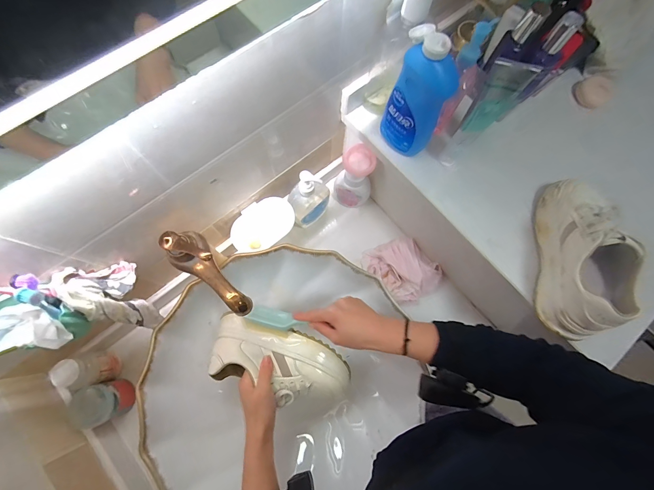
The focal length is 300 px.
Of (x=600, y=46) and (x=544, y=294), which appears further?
(x=600, y=46)

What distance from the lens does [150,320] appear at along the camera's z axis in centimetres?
49.8

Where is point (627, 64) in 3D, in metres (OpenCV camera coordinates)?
(0.583, -0.351, 0.584)

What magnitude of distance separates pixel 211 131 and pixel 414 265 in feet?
1.588

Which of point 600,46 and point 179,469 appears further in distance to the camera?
point 600,46

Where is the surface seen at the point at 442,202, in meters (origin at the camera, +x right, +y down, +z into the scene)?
(0.198, -0.073, 0.518)

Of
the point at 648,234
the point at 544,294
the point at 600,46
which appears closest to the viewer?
the point at 544,294

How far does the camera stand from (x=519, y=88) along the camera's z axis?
42.4 centimetres

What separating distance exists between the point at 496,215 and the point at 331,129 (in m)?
0.346

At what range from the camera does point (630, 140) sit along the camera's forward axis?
0.671 meters

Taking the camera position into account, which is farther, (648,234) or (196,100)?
(648,234)

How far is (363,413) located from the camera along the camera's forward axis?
550mm

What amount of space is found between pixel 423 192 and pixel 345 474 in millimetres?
496

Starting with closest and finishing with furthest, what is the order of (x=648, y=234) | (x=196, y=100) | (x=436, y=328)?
(x=196, y=100), (x=436, y=328), (x=648, y=234)

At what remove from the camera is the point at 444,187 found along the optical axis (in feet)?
1.712

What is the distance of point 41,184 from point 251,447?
40.4 cm

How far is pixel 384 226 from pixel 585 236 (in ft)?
1.255

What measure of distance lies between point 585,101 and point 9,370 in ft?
3.750

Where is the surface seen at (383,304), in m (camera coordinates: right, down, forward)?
(0.101, 0.106, 0.533)

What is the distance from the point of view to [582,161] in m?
0.795

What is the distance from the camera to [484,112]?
1.322 ft

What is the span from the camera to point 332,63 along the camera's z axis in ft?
1.453

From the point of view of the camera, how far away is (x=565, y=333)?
17.15 inches
